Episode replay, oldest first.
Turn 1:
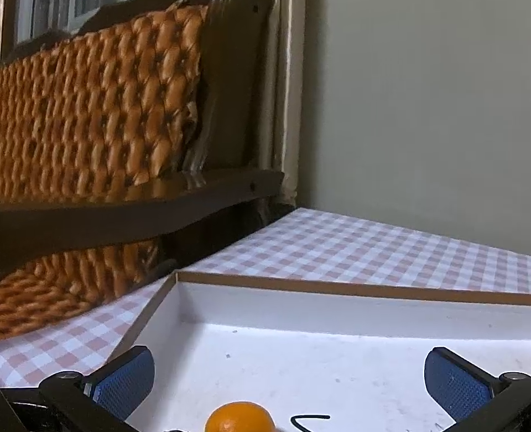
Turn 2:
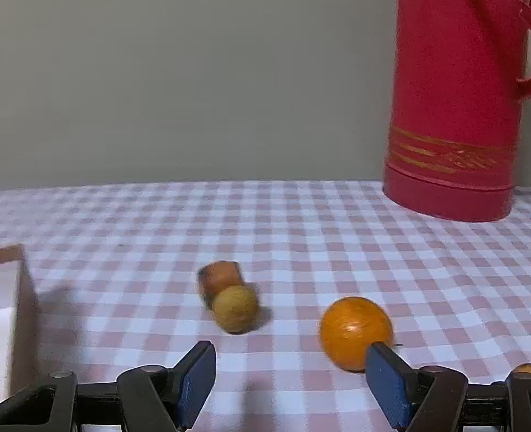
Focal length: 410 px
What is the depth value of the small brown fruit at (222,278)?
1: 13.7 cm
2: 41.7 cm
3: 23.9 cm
3

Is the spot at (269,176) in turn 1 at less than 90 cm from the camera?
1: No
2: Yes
2

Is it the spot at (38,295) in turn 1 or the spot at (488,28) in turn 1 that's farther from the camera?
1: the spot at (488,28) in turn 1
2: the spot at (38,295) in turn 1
2

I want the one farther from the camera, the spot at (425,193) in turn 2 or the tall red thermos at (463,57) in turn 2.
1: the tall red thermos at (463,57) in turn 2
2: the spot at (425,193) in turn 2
2

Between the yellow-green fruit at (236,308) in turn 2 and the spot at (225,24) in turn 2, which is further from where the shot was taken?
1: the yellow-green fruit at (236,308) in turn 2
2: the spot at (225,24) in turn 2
2

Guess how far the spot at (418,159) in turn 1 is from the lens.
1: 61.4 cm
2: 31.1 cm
1

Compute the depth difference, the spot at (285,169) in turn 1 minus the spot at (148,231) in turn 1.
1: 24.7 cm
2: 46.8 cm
1

